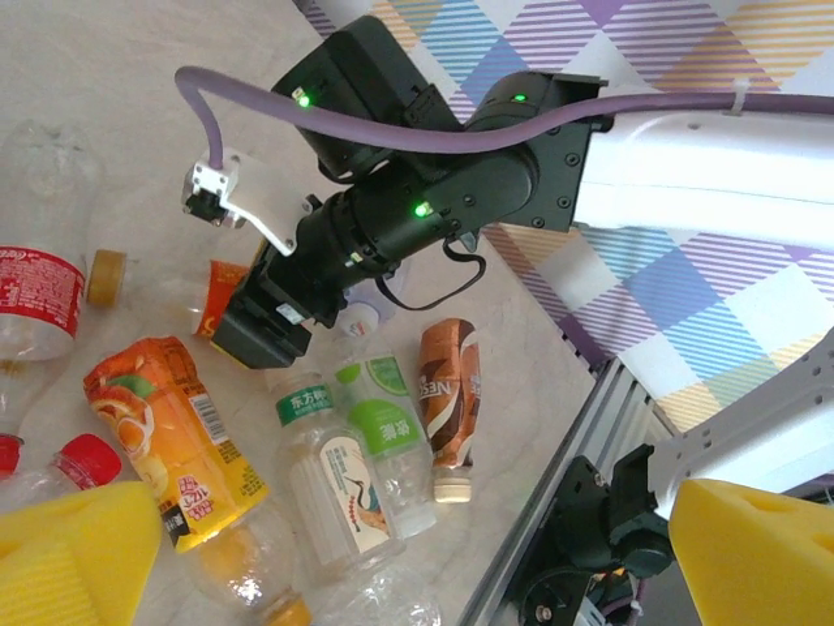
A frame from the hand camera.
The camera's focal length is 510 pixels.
[request] How far in front of the tool tip does the brown bottle at pixel [450, 398] sit along the approach axis, ignoring sideways offset? Roughly is fine.
[reply] 308 millimeters.
[request] How far is the orange juice bottle at pixel [171, 437] from the end of the gripper fingers? Roughly is fine.
[reply] 254 millimeters.
[request] 100 millimeters forward along the gripper axis — would that still leave it short of the white-label bottle at pixel [332, 476]?
[reply] Yes.
[request] Left or right of the gripper: the green-label bottle at pixel [385, 432]?
[reply] Left.
[request] How far do I need to slide sideways to line up with the brown bottle at pixel [450, 398]? Roughly is fine.
[reply] Right 36 millimeters.
[request] fingertips to the green-label bottle at pixel [385, 432], forward component along the gripper's axis only? Roughly is fine.
[reply] 244 millimeters.
